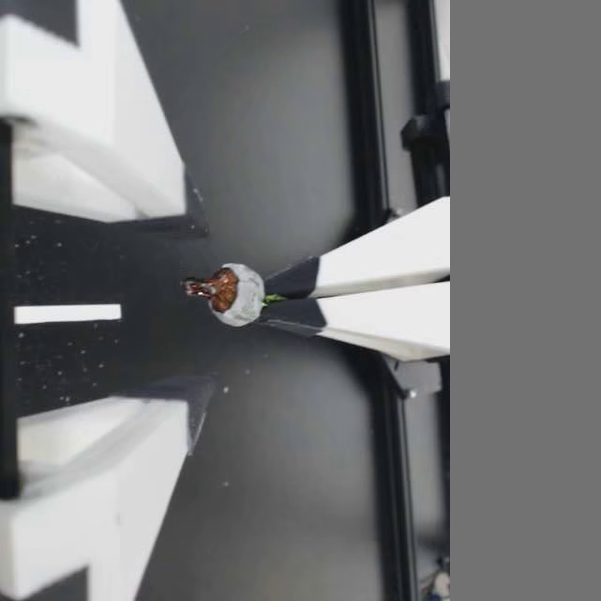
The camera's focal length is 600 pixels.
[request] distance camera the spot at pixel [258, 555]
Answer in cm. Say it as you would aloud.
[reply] forty-six centimetres
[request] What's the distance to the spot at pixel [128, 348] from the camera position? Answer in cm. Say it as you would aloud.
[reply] thirty-eight centimetres
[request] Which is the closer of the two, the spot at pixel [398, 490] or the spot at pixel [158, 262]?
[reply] the spot at pixel [158, 262]
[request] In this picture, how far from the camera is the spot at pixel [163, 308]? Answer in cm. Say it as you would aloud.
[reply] forty centimetres
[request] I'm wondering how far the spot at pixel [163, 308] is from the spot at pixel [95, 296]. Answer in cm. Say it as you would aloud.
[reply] six centimetres
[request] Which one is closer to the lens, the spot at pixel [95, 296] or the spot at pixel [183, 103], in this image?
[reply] the spot at pixel [95, 296]
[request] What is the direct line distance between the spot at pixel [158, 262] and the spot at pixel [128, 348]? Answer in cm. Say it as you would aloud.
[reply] six centimetres
